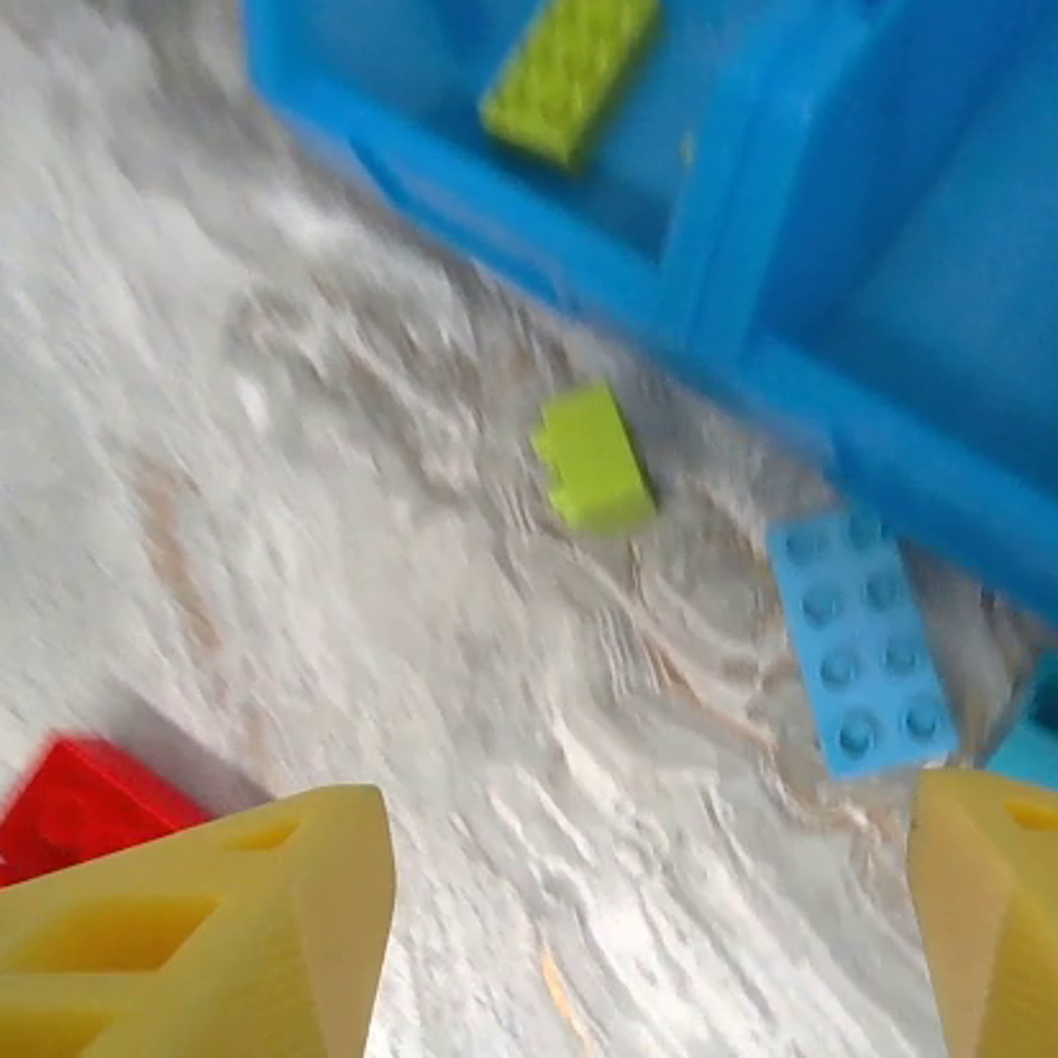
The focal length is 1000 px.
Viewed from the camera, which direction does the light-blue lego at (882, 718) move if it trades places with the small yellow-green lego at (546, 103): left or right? Left.
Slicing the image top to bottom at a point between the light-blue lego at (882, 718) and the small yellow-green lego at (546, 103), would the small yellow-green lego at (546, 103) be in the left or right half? Left.
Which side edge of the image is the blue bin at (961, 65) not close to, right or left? Left.
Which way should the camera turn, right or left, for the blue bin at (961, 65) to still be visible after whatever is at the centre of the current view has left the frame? Right.
